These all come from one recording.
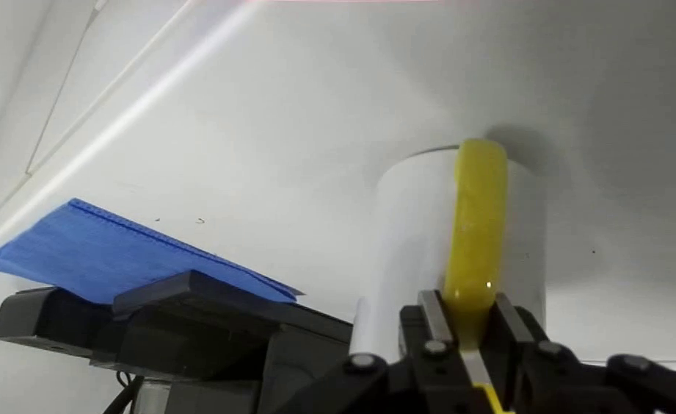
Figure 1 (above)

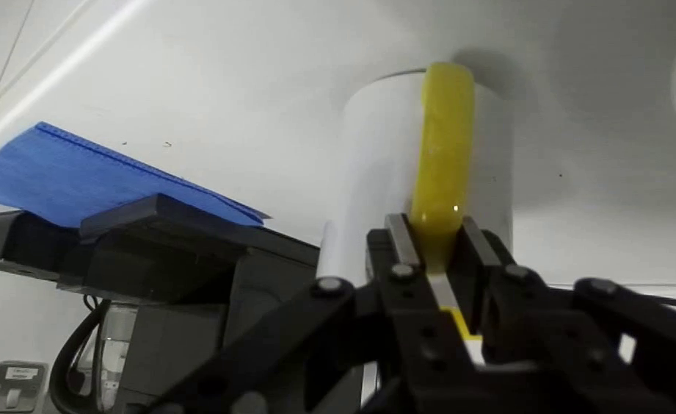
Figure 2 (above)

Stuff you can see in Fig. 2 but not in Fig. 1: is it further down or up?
Down.
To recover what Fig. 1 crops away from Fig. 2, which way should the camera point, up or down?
Down.
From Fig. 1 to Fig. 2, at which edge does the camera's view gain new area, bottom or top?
Bottom.
